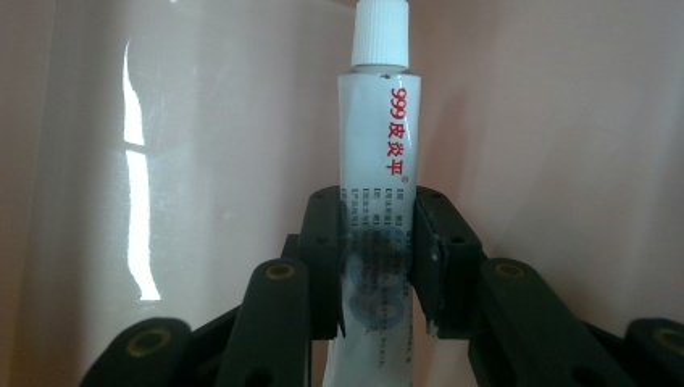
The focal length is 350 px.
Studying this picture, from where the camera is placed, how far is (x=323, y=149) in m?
0.159

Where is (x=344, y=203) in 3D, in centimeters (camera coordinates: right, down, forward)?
(0.1, 0.3, 9.7)

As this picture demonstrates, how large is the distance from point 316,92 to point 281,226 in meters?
0.062

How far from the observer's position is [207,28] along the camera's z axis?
140 mm

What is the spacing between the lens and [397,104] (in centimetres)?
9.0

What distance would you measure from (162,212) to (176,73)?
56 mm

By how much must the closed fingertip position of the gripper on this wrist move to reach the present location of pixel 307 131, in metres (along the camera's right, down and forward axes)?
(-0.025, -0.034, 0.044)

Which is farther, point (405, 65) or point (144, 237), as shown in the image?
point (144, 237)

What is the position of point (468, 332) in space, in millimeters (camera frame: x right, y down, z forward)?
(29, 32, 79)

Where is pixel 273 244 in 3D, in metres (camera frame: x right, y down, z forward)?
(-0.030, 0.023, 0.157)

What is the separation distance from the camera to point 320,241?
7.9cm

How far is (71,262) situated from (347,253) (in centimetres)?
11.4

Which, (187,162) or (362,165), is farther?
(187,162)

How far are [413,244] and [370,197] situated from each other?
0.018m

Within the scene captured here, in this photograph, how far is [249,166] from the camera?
150mm

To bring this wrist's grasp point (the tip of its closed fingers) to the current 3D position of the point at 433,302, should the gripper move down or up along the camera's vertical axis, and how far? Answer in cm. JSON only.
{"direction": "down", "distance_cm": 1.9}

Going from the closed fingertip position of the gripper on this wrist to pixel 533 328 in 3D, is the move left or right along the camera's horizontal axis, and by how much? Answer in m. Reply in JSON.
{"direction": "right", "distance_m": 0.021}

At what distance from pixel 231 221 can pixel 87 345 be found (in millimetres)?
75

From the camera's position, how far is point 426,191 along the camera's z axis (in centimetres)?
10.7

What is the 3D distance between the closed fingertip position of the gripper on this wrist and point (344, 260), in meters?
0.022

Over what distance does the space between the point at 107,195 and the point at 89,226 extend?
1.4 cm

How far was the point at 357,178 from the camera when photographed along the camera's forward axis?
9.4 cm

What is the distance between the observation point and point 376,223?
0.095 metres

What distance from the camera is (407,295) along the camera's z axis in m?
0.097

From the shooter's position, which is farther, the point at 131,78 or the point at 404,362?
the point at 131,78
